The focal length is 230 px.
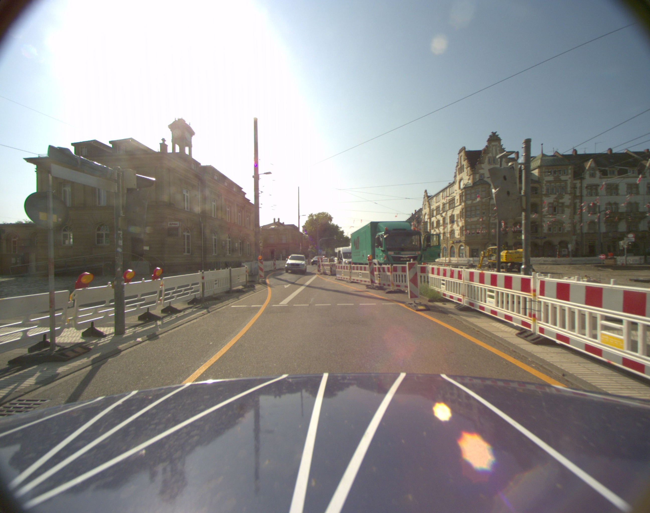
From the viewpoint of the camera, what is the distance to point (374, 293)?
33.9ft

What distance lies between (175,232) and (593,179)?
69.1 meters

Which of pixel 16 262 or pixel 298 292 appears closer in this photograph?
pixel 298 292

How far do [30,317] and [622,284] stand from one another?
2755 cm

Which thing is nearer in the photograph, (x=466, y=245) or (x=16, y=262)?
(x=16, y=262)

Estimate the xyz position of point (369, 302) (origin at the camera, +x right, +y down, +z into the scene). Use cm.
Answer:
(153, 158, 821)

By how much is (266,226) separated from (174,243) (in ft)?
163

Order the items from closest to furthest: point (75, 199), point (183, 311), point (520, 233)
point (183, 311) → point (75, 199) → point (520, 233)

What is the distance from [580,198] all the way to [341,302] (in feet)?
199

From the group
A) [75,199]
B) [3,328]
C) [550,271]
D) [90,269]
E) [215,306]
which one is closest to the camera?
[3,328]

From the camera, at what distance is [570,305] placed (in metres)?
3.10

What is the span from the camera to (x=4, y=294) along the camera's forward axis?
1102 centimetres

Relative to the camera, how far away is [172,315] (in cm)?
651

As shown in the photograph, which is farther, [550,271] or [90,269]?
[550,271]

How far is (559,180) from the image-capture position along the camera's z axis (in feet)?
137

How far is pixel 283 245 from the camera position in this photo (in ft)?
222

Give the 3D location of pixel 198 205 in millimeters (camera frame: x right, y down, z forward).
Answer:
(-13715, -5704, 24455)

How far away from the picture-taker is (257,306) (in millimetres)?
7971

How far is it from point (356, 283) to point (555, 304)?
380 inches

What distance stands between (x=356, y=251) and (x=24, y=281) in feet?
80.0

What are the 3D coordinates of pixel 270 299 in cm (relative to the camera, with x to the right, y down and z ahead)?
(-222, 164, 916)

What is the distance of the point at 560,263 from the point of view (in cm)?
3473

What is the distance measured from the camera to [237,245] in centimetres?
3178
